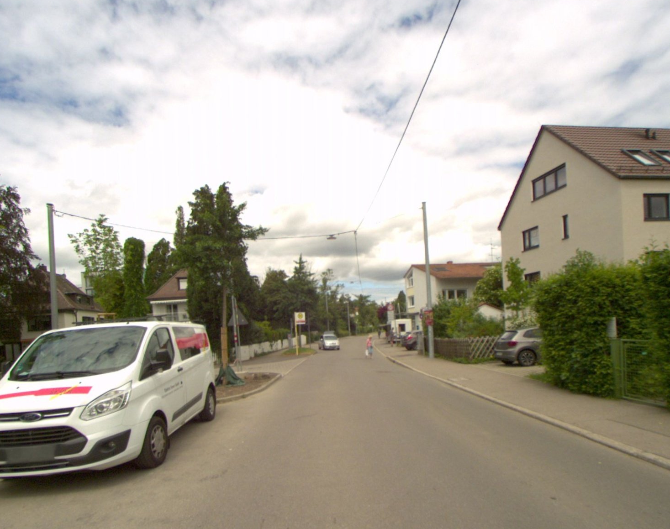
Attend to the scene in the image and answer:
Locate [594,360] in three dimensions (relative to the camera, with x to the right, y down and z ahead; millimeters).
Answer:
(5301, 1994, 8498)

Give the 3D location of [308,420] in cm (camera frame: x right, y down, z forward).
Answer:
(-55, 314, 798)

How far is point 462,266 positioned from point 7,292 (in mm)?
50441

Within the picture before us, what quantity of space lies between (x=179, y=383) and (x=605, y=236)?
22415 millimetres

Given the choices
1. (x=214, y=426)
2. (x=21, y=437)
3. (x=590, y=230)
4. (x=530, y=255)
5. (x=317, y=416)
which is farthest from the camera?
(x=530, y=255)

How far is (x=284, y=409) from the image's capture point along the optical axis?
9.16 metres

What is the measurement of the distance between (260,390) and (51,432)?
8.05 m

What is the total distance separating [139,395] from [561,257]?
24.9 meters

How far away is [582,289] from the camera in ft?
29.1

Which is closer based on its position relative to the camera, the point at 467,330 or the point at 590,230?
the point at 467,330

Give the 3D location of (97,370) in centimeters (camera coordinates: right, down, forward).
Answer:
(-370, 164, 612)

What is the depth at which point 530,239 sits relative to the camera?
2753 cm

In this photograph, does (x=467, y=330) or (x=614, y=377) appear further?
(x=467, y=330)

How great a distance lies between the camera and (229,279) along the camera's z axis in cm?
1280

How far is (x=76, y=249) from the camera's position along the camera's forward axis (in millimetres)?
15234

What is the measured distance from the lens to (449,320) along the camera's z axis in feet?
74.2

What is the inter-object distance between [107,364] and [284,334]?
131 feet

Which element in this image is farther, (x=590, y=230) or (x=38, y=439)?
(x=590, y=230)

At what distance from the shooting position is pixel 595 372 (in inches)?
331

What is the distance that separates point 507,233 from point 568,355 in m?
21.7

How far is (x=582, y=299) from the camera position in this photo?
345 inches

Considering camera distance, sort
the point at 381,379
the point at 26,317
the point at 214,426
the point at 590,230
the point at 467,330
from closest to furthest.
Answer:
the point at 214,426
the point at 381,379
the point at 467,330
the point at 590,230
the point at 26,317

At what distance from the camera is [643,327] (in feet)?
28.0
